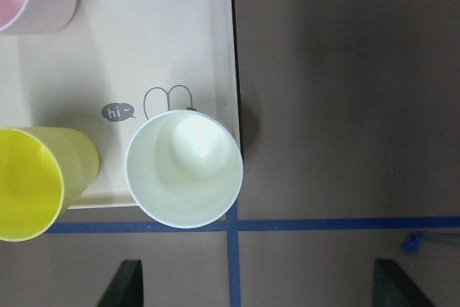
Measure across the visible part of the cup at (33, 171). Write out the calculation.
True span ≈ 7.5 cm
Edges: (33, 127), (33, 237)
Apparent span = 237 - 127 = 110 px
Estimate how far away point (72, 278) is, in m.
0.352
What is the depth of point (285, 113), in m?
0.320
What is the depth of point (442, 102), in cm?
31.1
